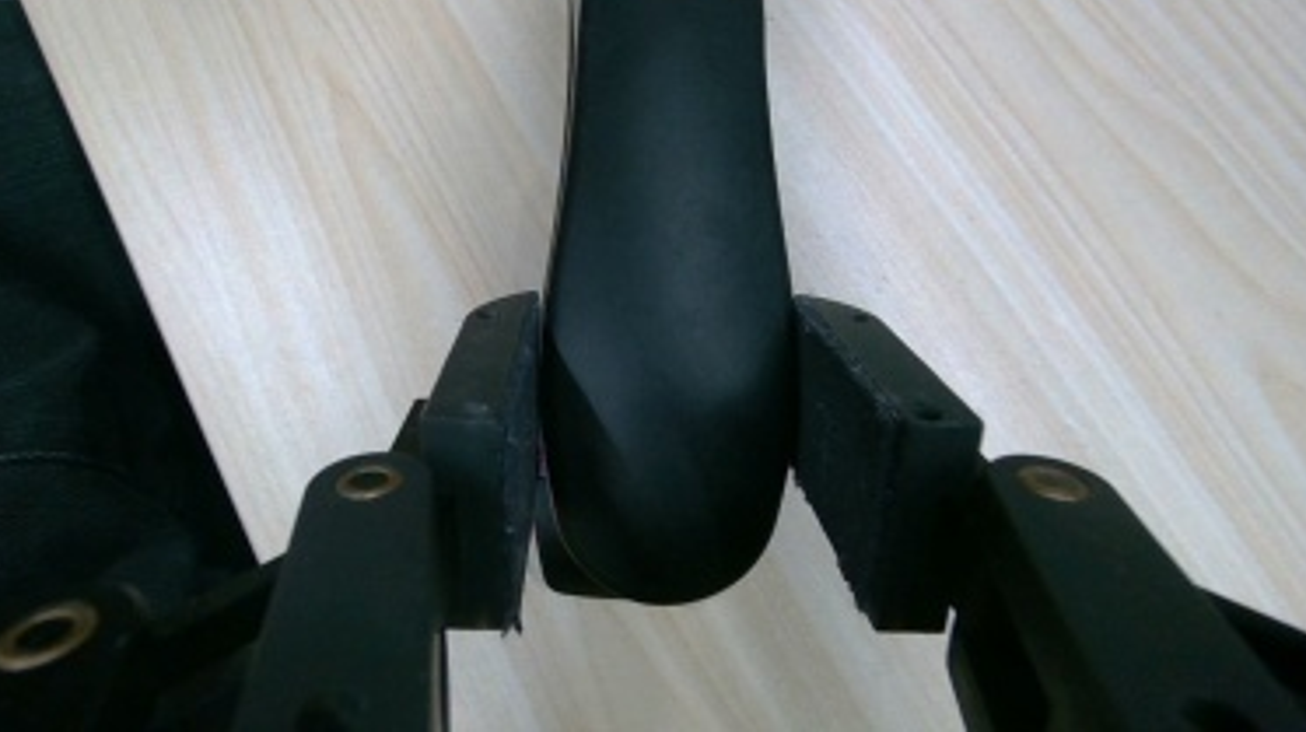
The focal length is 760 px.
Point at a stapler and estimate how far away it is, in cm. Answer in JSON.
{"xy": [667, 243], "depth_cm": 10.3}
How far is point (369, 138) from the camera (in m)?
0.208
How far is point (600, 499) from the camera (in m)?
0.096
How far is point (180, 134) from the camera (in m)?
0.208
